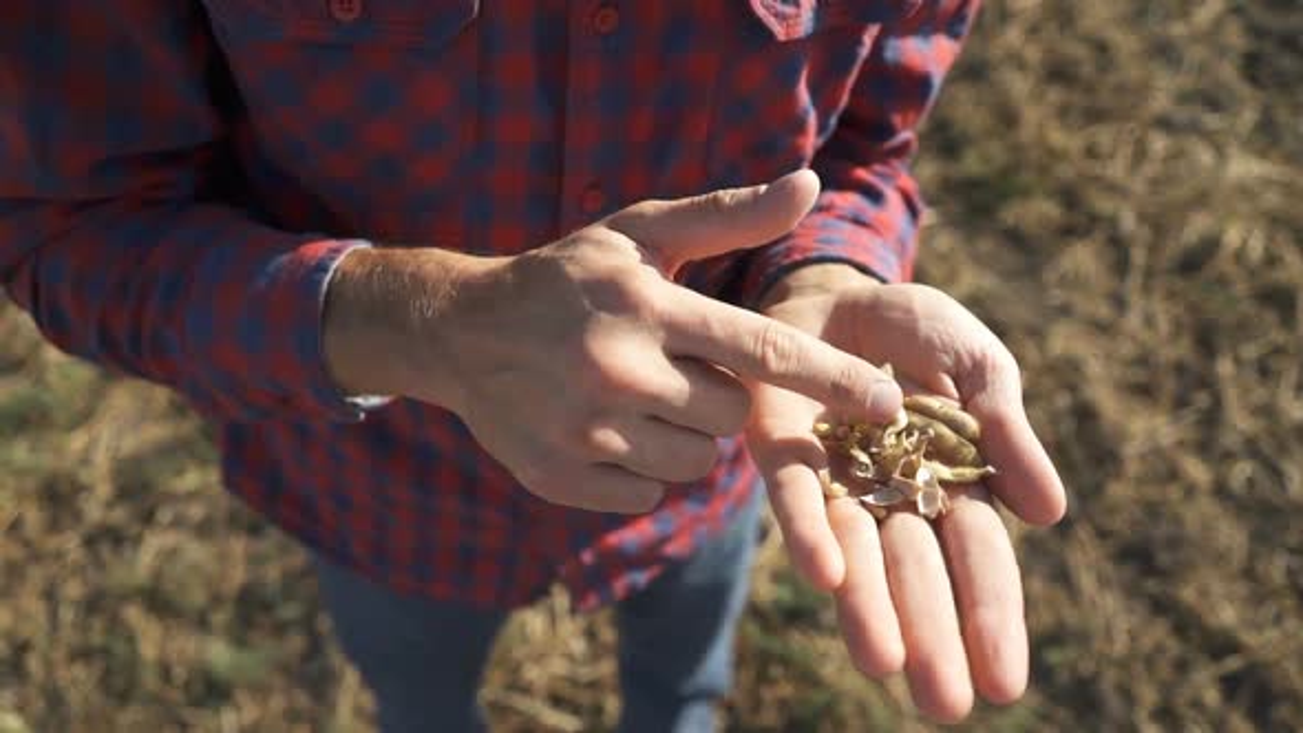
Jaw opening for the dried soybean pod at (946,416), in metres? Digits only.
0.009
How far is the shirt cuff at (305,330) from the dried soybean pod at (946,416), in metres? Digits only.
0.307
